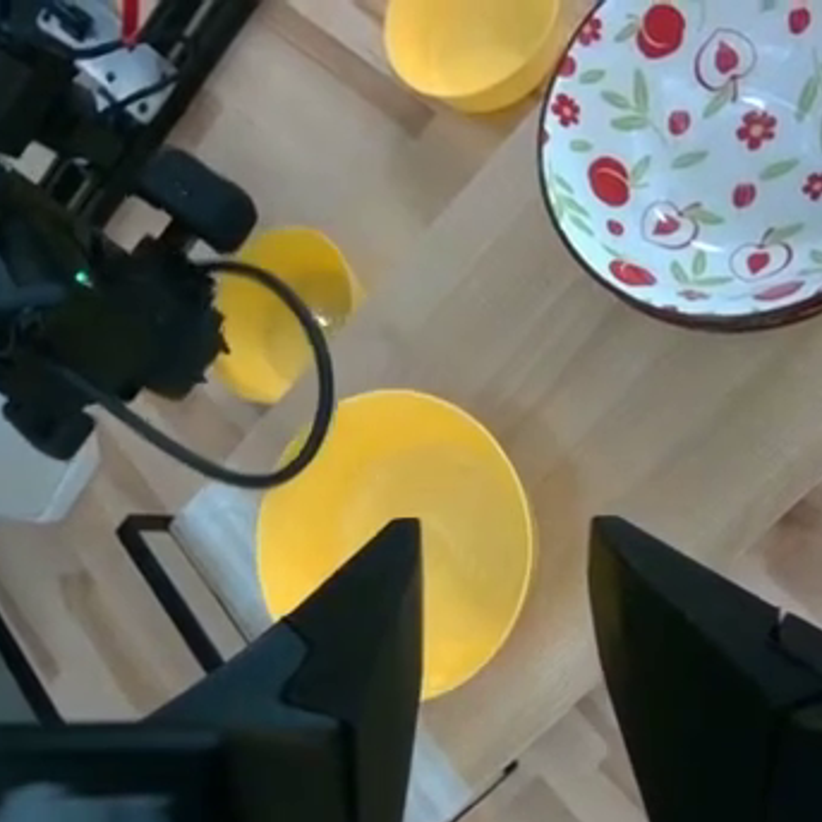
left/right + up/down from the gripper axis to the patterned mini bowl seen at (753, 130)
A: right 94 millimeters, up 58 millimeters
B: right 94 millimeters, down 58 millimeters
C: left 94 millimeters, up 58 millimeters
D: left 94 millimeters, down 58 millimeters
A
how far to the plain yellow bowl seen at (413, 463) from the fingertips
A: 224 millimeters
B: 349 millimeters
A
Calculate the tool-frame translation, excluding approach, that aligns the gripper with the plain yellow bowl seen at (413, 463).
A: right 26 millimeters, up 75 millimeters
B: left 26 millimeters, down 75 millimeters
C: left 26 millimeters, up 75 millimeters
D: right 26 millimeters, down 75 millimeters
B
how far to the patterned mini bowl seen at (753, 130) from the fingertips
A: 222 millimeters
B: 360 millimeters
A
